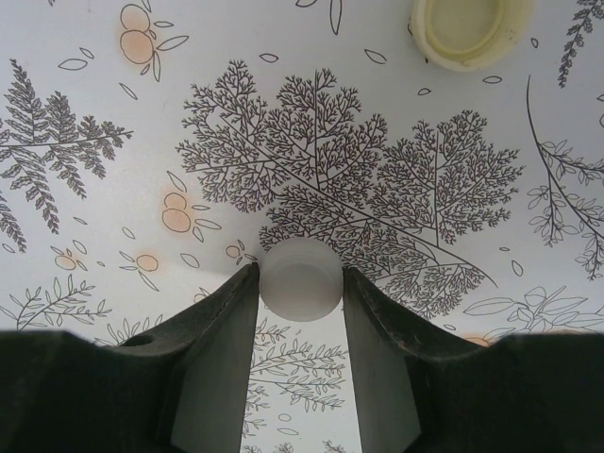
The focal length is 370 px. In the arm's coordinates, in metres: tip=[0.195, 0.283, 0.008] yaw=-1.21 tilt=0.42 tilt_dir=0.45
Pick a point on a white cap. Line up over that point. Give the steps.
White cap: pixel (300, 278)
Going straight down, the gripper lands at: (299, 272)
Gap right in the image ≈ 0.001 m
Gap up in the image ≈ 0.005 m
Image right, in the arm's axes = (cos(yaw), sin(yaw)) = (cos(-1.21), sin(-1.21)) = (0.353, -0.936)
Image up, in the arm's axes = (-sin(yaw), cos(yaw)) = (0.936, 0.353)
Move = gap right * image right + gap up * image up = 0.001 * (0.353, -0.936) + 0.005 * (0.936, 0.353) = (0.005, 0.001) m
Target = tip + move = (0.195, 0.283) + (0.005, 0.001) = (0.200, 0.284) m
Distance to move = sqrt(0.005^2 + 0.001^2) = 0.005 m
Already lined up (within 0.02 m)? 0.005 < 0.02, so yes
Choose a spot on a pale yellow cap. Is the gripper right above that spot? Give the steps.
Pale yellow cap: pixel (470, 28)
Going straight down, the gripper lands at: (299, 272)
Gap right in the image ≈ 0.052 m
Gap up in the image ≈ 0.086 m
Image right, in the arm's axes = (cos(yaw), sin(yaw)) = (cos(-1.21), sin(-1.21)) = (0.353, -0.936)
Image up, in the arm's axes = (-sin(yaw), cos(yaw)) = (0.936, 0.353)
Move = gap right * image right + gap up * image up = 0.052 * (0.353, -0.936) + 0.086 * (0.936, 0.353) = (0.099, -0.018) m
Target = tip + move = (0.195, 0.283) + (0.099, -0.018) = (0.294, 0.265) m
Distance to move = sqrt(0.099^2 + (-0.018)^2) = 0.101 m
Lined up (within 0.02 m)? 0.101 >= 0.02, so no
